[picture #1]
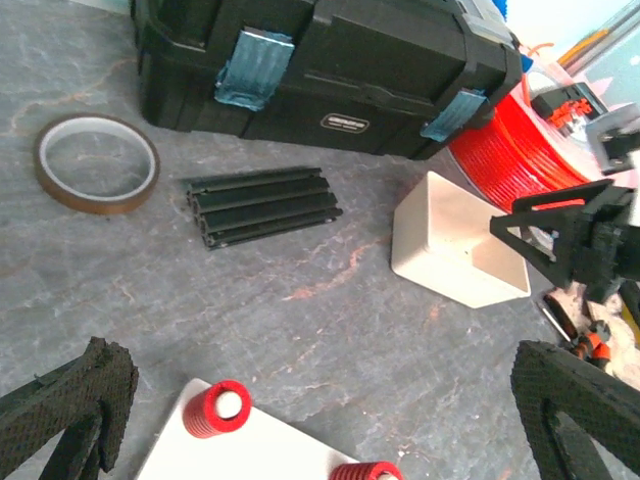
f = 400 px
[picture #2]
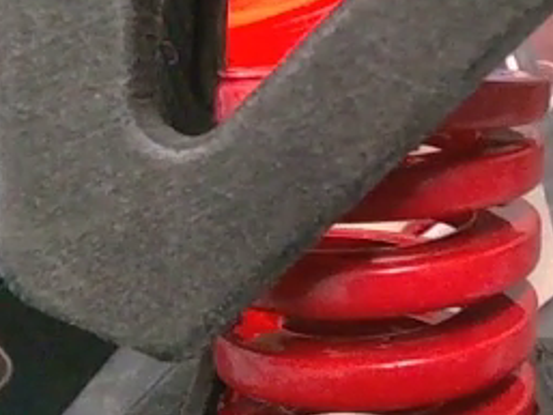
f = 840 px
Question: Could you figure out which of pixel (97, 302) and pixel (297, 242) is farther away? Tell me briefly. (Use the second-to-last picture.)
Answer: Pixel (297, 242) is the farther one.

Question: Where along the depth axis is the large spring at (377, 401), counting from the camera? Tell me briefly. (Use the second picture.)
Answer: Looks like 7.0 cm.

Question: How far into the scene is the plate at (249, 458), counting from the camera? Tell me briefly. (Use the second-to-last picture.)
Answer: About 28.1 cm from the camera.

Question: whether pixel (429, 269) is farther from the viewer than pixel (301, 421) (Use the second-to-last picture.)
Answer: yes

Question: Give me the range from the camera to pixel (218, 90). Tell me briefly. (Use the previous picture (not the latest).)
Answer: 34.5 cm.

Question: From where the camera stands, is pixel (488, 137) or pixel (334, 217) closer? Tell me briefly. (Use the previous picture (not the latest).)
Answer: I'd say pixel (334, 217).

